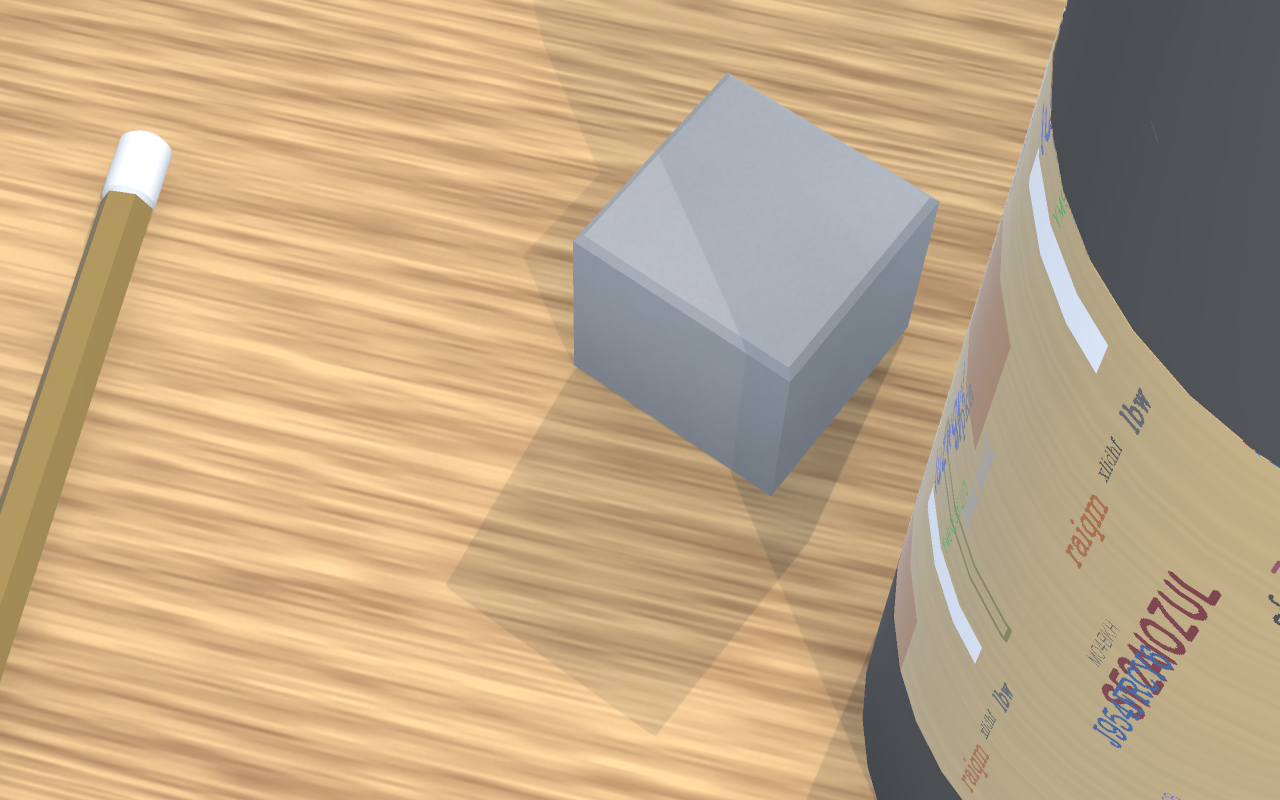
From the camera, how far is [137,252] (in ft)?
1.20

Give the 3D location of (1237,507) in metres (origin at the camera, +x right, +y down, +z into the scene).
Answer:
(0.052, 0.009, 0.189)

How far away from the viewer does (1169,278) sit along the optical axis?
178 millimetres

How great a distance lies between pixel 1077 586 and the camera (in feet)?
0.73

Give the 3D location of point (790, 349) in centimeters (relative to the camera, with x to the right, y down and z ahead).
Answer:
(2.2, -0.7, 31.8)

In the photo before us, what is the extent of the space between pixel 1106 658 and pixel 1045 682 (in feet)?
0.05

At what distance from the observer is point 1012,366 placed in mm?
218

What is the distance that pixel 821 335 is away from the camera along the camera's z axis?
1.050 feet

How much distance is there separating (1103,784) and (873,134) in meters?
0.17

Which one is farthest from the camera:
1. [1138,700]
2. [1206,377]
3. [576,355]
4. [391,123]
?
[391,123]

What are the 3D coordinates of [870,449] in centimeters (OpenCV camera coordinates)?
(3.8, 0.8, 35.6)

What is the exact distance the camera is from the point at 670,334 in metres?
0.33

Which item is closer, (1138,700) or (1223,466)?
(1223,466)

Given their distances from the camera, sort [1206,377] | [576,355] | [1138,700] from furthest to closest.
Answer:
[576,355] > [1138,700] > [1206,377]

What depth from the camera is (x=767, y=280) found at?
1.063 feet

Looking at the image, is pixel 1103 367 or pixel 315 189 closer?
pixel 1103 367

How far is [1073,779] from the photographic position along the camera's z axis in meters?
0.25

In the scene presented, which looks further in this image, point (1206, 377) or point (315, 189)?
point (315, 189)

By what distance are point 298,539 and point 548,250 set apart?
68mm

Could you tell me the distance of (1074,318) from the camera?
0.648 ft

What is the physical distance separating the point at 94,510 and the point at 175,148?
7.1 cm

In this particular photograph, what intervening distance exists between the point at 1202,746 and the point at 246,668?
16.2cm

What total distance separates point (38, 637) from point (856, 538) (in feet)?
0.43
